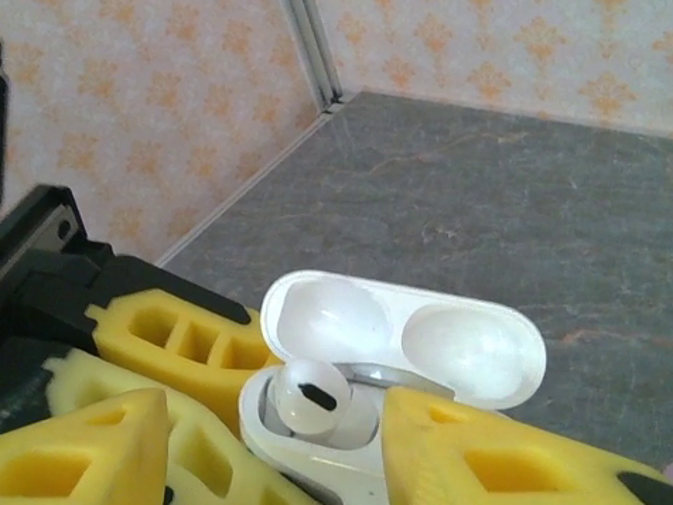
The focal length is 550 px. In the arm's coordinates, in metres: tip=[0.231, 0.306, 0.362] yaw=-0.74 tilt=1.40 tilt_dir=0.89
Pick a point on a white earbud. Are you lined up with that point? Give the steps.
White earbud: pixel (330, 412)
Going straight down, the gripper lands at: (319, 481)
Gap right in the image ≈ 0.005 m
Gap up in the image ≈ 0.009 m
Image right, in the arm's axes = (cos(yaw), sin(yaw)) = (cos(-0.74), sin(-0.74)) = (0.738, -0.674)
Image up, in the arm's axes = (-sin(yaw), cos(yaw)) = (0.674, 0.738)
Move = gap right * image right + gap up * image up = 0.005 * (0.738, -0.674) + 0.009 * (0.674, 0.738) = (0.010, 0.003) m
New position = tip + move = (0.231, 0.306) + (0.010, 0.003) = (0.241, 0.309) m
Length of the move = sqrt(0.010^2 + 0.003^2) = 0.010 m
Lined up (within 0.02 m)? 0.010 < 0.02, so yes
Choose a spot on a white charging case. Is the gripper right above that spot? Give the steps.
White charging case: pixel (477, 348)
Going straight down, the gripper lands at: (319, 481)
Gap right in the image ≈ 0.036 m
Gap up in the image ≈ 0.022 m
Image right, in the arm's axes = (cos(yaw), sin(yaw)) = (cos(-0.74), sin(-0.74)) = (0.738, -0.674)
Image up, in the arm's axes = (-sin(yaw), cos(yaw)) = (0.674, 0.738)
Move = gap right * image right + gap up * image up = 0.036 * (0.738, -0.674) + 0.022 * (0.674, 0.738) = (0.041, -0.008) m
New position = tip + move = (0.231, 0.306) + (0.041, -0.008) = (0.272, 0.298) m
Length of the move = sqrt(0.041^2 + (-0.008)^2) = 0.042 m
Lined up (within 0.02 m)? 0.042 >= 0.02, so no
